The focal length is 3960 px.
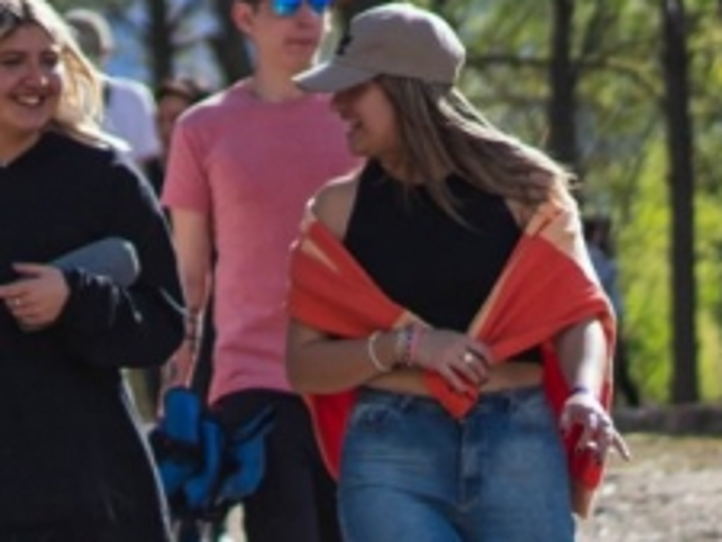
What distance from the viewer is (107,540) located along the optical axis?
22.8 feet

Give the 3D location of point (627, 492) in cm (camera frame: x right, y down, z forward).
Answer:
(131, 110, 1973)

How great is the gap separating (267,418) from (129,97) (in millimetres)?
7444

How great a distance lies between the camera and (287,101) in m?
8.88

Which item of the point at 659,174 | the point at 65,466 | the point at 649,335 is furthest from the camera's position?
the point at 649,335

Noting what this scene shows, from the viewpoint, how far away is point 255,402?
8.68 m

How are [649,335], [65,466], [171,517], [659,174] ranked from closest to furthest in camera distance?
1. [65,466]
2. [171,517]
3. [659,174]
4. [649,335]

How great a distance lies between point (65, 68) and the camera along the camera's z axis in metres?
7.20

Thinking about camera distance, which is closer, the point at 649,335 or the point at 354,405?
the point at 354,405

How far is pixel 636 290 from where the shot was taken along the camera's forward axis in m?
76.1

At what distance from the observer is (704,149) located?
4726 cm

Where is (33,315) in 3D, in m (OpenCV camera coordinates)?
(-0.56, 0.08, 6.82)

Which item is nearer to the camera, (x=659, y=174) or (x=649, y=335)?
(x=659, y=174)

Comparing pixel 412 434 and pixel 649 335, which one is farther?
pixel 649 335

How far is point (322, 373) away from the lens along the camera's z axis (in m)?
7.19

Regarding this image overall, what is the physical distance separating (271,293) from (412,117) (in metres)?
1.63

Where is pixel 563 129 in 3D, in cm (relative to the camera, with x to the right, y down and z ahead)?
(207, -145, 4102)

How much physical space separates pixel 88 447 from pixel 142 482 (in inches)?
5.5

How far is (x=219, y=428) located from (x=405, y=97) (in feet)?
4.81

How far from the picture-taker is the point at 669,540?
16.5 meters

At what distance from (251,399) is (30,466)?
5.96ft

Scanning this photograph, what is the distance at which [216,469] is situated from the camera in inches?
329

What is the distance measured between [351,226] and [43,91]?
2.07 ft
